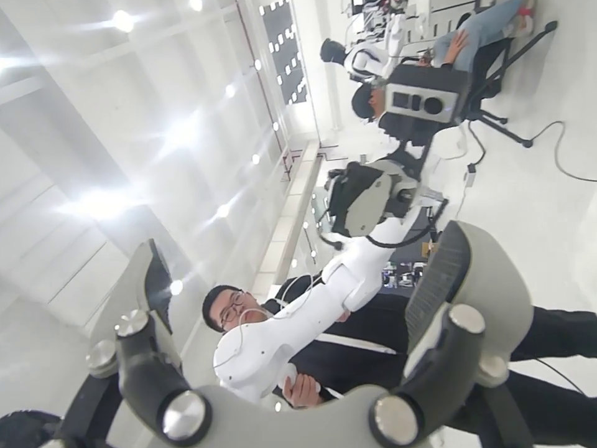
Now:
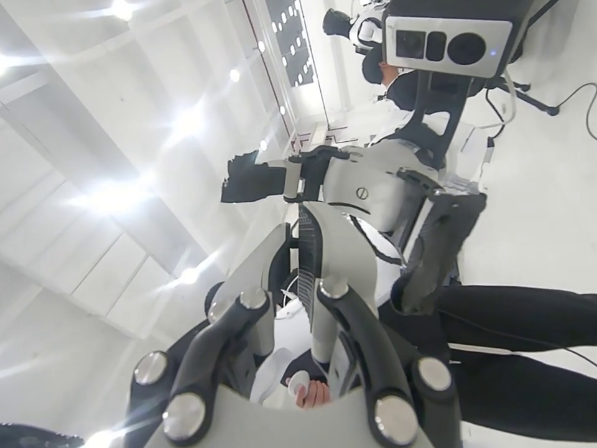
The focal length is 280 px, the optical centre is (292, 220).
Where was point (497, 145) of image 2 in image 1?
[479, 171]
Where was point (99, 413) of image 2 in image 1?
hidden
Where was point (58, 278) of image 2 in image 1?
[36, 285]
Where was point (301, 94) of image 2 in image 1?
[294, 112]
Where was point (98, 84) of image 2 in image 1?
[94, 92]
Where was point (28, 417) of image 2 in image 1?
out of view
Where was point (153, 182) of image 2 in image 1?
[144, 191]
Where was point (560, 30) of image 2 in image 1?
[532, 73]
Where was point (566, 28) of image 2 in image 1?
[537, 71]
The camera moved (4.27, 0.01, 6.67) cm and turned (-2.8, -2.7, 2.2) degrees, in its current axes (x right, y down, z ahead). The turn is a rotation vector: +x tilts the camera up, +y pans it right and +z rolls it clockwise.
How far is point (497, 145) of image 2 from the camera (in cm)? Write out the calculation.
Same point in image 1: (479, 171)
Lens distortion: small
Without the rotation = (479, 171) rotated by (2.8, 2.7, -2.2) degrees = (498, 147)
Shift in y = 147 − 145 = 2 px, too small to triangulate
Estimated depth ≈ 274.7 cm
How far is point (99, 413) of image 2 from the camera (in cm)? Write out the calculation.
Same point in image 1: hidden, so can't triangulate
Estimated depth ≈ 419.3 cm
